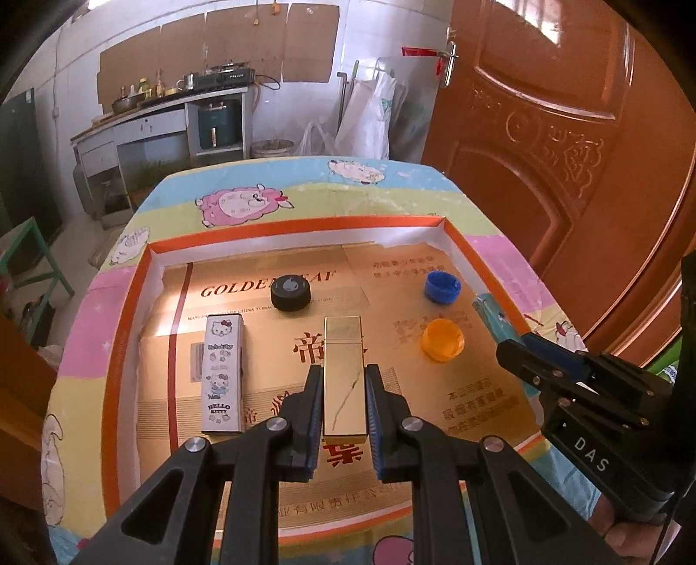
Input: which one closer to camera, the point at (409,237) or the point at (149,403)?
A. the point at (149,403) B. the point at (409,237)
Output: A
Input: i need the depth for the point at (346,456)
A. 0.135 m B. 0.065 m
Output: A
Input: Tell me how far into the scene the point at (147,162) sits, measured from the camera.
A. 1.253 m B. 2.486 m
Output: A
Input: Tell me how far into the scene the point at (321,138) sits, measured from the camera.
A. 0.280 m B. 1.022 m C. 0.664 m D. 0.432 m
Output: B
Input: Tell me how far it is between the point at (149,403) and the point at (409,237).
A. 0.270 m B. 0.873 m C. 0.485 m
Output: A
Input: Work out how far the point at (366,143) is from the camera's viewpoint.
A. 2.466 m B. 1.130 m C. 0.518 m
Output: B
Input: If I'm looking through this camera, how far away is the point at (467,237)?
A. 0.618 m B. 0.307 m
Output: B
Input: Calculate the distance from the point at (366,143) to the point at (346,456).
A. 2.265 m B. 1.324 m
Output: B
